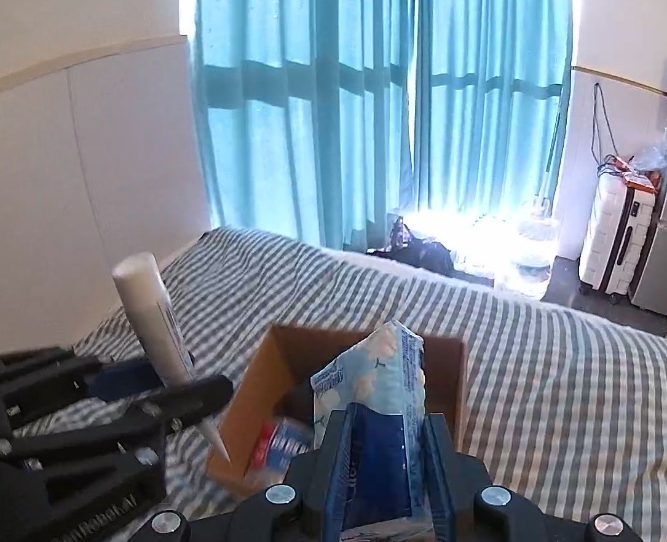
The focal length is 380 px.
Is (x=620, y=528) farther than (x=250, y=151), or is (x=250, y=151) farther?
(x=250, y=151)

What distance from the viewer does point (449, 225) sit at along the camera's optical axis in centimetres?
224.3

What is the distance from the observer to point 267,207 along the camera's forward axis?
1.365 m

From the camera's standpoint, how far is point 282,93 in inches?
48.98

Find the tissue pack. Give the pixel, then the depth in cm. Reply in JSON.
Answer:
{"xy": [382, 404], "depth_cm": 11.2}

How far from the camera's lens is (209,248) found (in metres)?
0.862

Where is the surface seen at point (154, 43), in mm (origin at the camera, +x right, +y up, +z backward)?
(-444, 557, -720)

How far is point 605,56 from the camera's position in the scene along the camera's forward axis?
1.432m

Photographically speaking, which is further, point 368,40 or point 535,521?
point 368,40

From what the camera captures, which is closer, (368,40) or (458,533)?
(458,533)

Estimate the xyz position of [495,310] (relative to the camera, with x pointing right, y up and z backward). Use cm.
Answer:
(25.5, -5.8, -56.1)

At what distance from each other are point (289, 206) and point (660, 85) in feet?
6.729

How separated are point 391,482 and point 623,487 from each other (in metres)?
0.325

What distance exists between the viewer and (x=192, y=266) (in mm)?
783

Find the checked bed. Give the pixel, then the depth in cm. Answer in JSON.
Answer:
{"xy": [603, 404], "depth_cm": 32.1}

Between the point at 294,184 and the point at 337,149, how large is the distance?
31.3 centimetres

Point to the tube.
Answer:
(155,322)

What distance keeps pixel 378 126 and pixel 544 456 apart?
5.914 feet

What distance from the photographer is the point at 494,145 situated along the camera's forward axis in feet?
6.918

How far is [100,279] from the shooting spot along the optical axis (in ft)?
2.531
